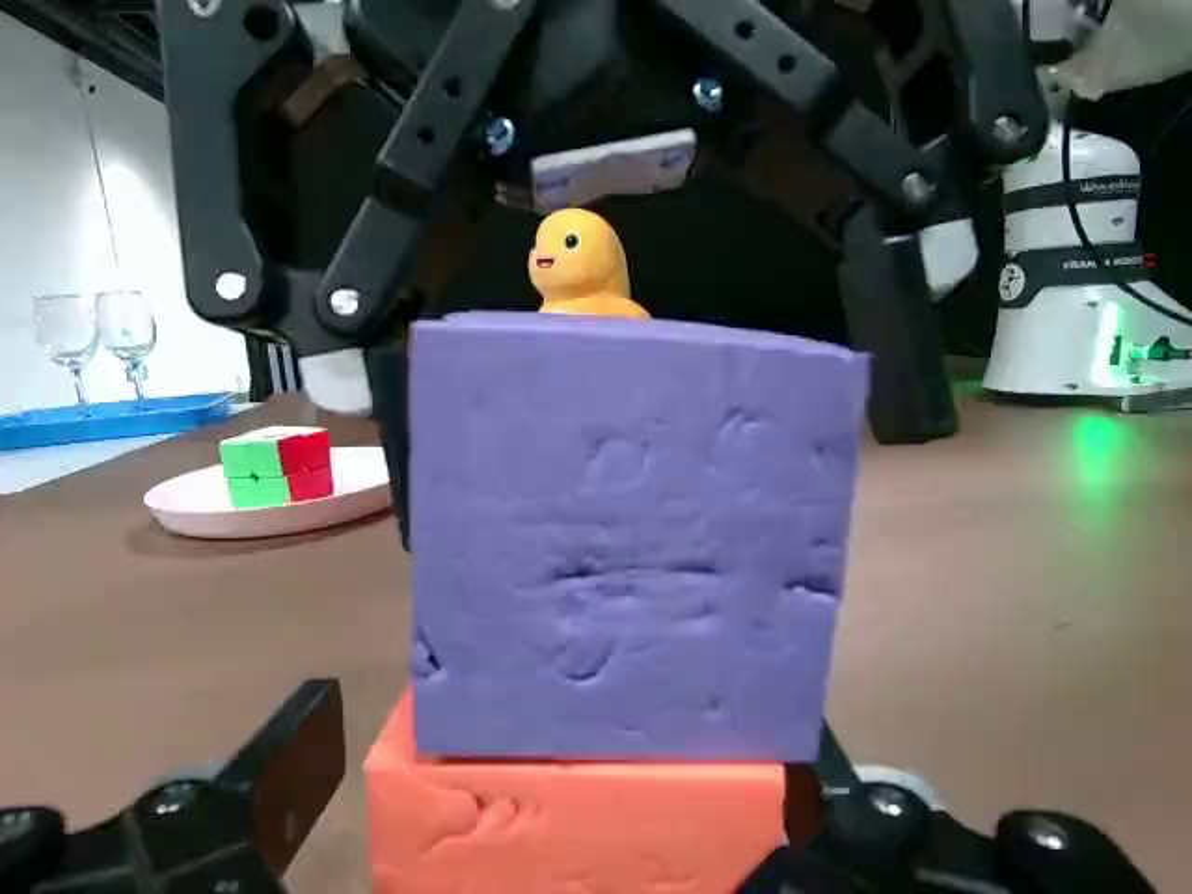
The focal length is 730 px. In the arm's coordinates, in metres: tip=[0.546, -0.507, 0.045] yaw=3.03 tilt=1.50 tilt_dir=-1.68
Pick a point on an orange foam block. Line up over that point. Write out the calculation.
Orange foam block: at (460, 827)
Where the gripper would land: (579, 871)
Gap right in the picture ≈ -0.010 m
Gap up in the picture ≈ -0.052 m, ignoring height (the point only appears above the landing spot because of the viewpoint)
Picture right, in the arm's axes = (cos(yaw), sin(yaw)) = (cos(3.03), sin(3.03)) = (-0.994, 0.111)
Picture up, in the arm's axes = (-sin(yaw), cos(yaw)) = (-0.111, -0.994)
Move = gap right × picture right + gap up × picture up = -0.010 × (-0.994, 0.111) + (-0.052) × (-0.111, -0.994) = (0.016, 0.051) m
Target = tip + move = (0.546, -0.507) + (0.016, 0.051) = (0.562, -0.456) m
Distance to move = √(0.016² + 0.051²) = 0.053 m
Lined up before moving (within 0.02 m)? 0.053 ≥ 0.02, so no
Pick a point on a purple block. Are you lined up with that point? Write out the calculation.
Purple block: at (630, 485)
Where the gripper would land: (579, 871)
Gap right in the picture ≈ 0.018 m
Gap up in the picture ≈ -0.050 m, ignoring height (the point only appears above the landing spot because of the viewpoint)
Picture right, in the arm's axes = (cos(yaw), sin(yaw)) = (cos(3.03), sin(3.03)) = (-0.994, 0.111)
Picture up, in the arm's axes = (-sin(yaw), cos(yaw)) = (-0.111, -0.994)
Move = gap right × picture right + gap up × picture up = 0.018 × (-0.994, 0.111) + (-0.050) × (-0.111, -0.994) = (-0.012, 0.052) m
Target = tip + move = (0.546, -0.507) + (-0.012, 0.052) = (0.534, -0.455) m
Distance to move = √((-0.012)² + 0.052²) = 0.053 m
Lined up (within 0.02 m)? 0.053 ≥ 0.02, so no
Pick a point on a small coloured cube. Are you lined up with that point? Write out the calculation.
Small coloured cube: at (274, 466)
Where the gripper would land: (579, 871)
Gap right in the picture ≈ -0.204 m
Gap up in the picture ≈ 0.306 m
Picture right, in the arm's axes = (cos(yaw), sin(yaw)) = (cos(3.03), sin(3.03)) = (-0.994, 0.111)
Picture up, in the arm's axes = (-sin(yaw), cos(yaw)) = (-0.111, -0.994)
Move = gap right × picture right + gap up × picture up = -0.204 × (-0.994, 0.111) + 0.306 × (-0.111, -0.994) = (0.169, -0.327) m
Target = tip + move = (0.546, -0.507) + (0.169, -0.327) = (0.715, -0.834) m
Distance to move = √(0.169² + (-0.327)²) = 0.368 m
Lined up (within 0.02 m)? 0.368 ≥ 0.02, so no
